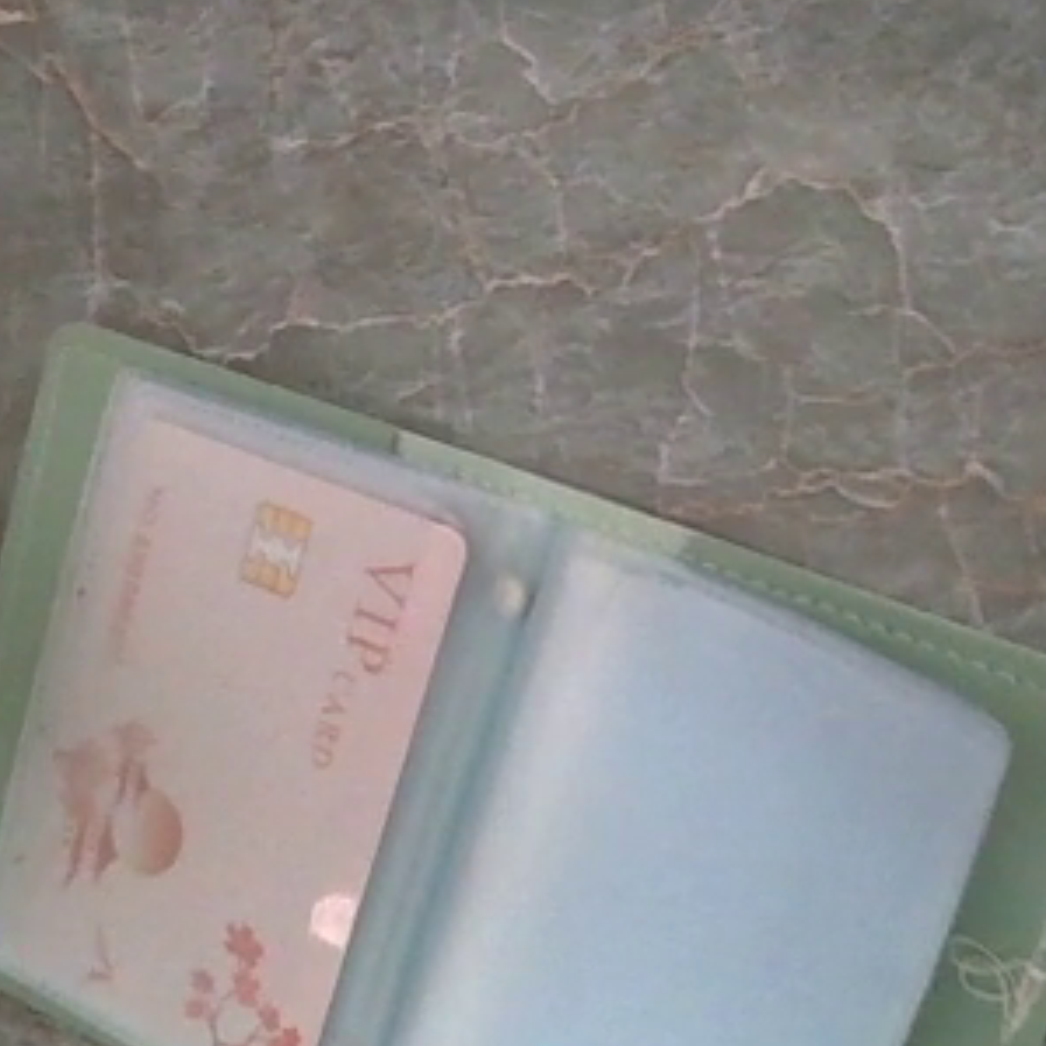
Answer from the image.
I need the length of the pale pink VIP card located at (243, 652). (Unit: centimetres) 8.7 cm
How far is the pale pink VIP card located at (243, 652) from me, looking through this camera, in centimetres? 19.0 cm
